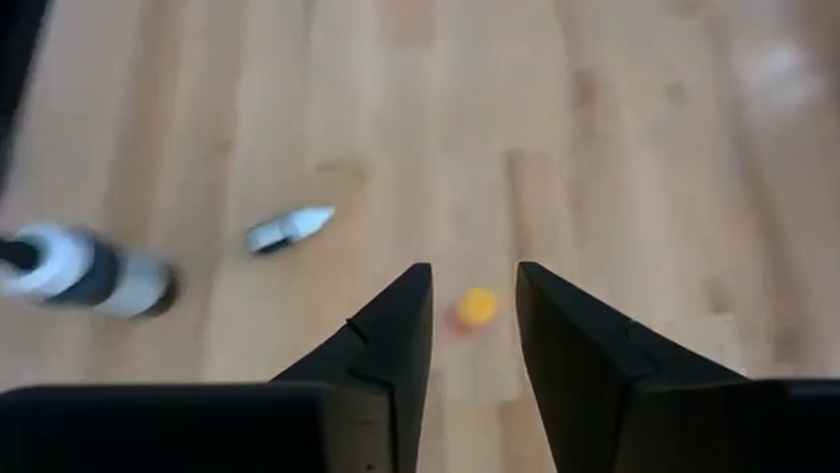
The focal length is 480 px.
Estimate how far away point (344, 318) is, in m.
0.282
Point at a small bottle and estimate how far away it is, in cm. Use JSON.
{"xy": [289, 230], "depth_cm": 27.9}
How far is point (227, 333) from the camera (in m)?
0.276
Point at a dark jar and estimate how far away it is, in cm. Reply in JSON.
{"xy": [91, 276], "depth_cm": 20.7}
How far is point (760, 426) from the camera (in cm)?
3.8
